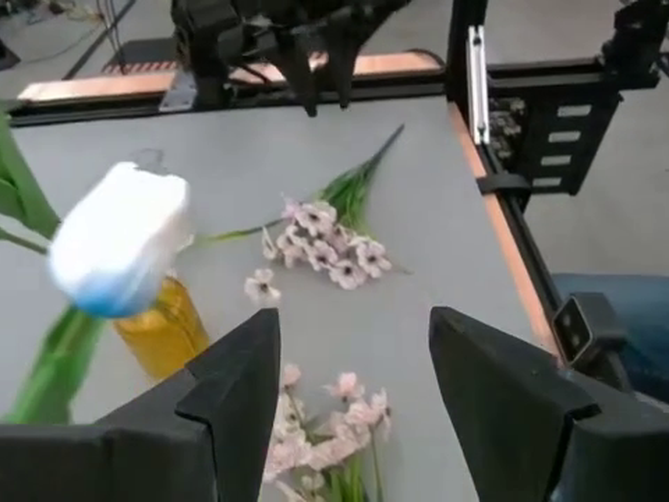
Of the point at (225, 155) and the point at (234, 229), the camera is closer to the point at (234, 229).
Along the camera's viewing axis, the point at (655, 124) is 212.8 cm out.
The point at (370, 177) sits 55.2 cm from the camera.
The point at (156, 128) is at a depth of 65.7 cm.
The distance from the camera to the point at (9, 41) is 327.7 cm.
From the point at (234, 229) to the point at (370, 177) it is 17.4 cm.
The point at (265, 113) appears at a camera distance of 66.9 cm.
